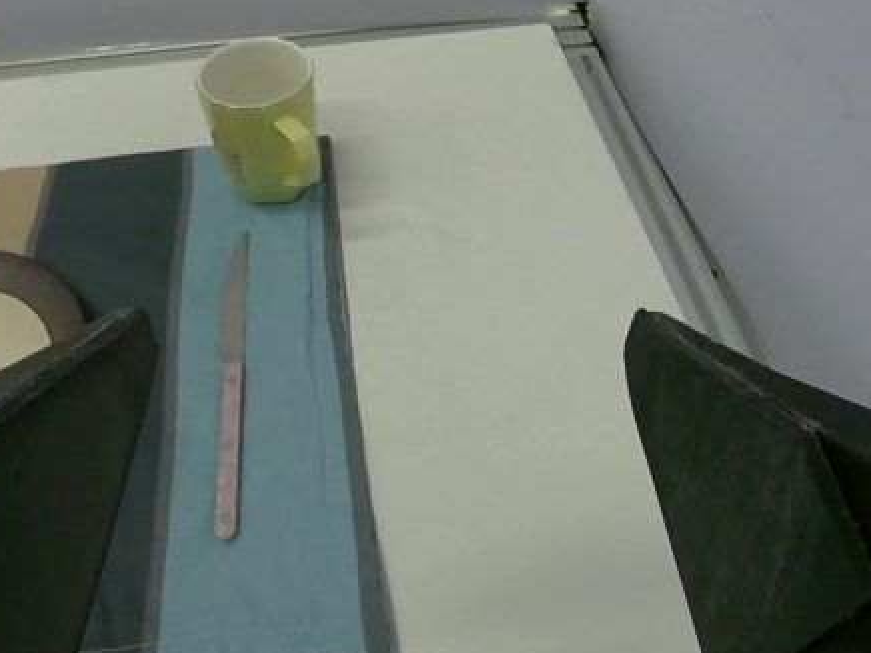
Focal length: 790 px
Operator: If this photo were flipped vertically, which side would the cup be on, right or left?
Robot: left
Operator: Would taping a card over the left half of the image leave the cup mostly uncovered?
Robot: no
